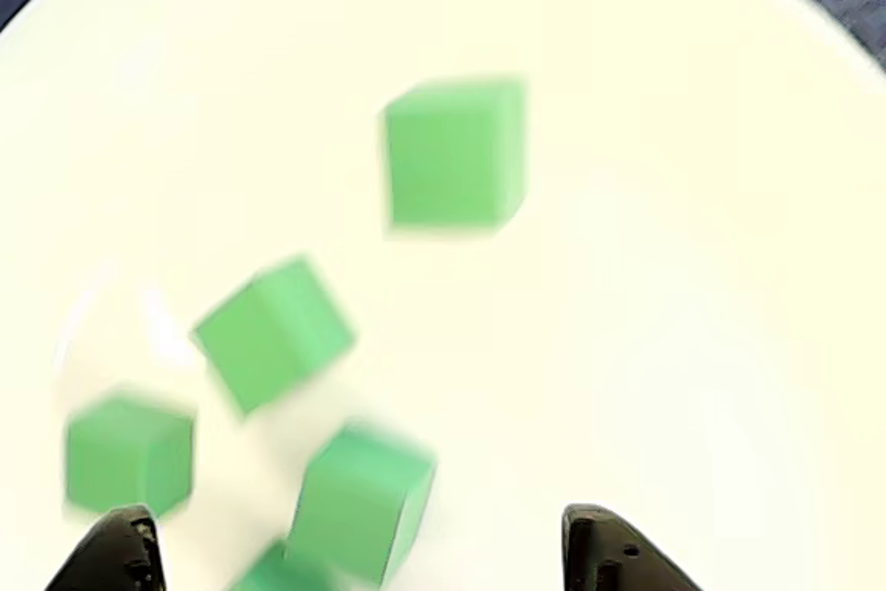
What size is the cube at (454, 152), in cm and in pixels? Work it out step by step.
Actual size: about 2.8 cm
Endpoints: (388, 154), (524, 151)
Size in pixels = sqrt((524 - 388)^2 + (154 - 151)^2) = 136 px
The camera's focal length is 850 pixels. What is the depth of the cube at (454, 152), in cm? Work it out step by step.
Depth = focal length * actual size / size in pixels = 850 * 2.8 / 136 = 17.5 cm
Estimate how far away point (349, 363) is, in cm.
18.9
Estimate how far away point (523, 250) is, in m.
0.171
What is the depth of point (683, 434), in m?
0.170
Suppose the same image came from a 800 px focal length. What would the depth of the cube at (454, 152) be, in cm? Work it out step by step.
Depth = focal length * actual size / size in pixels = 800 * 2.8 / 136 = 16.5 cm
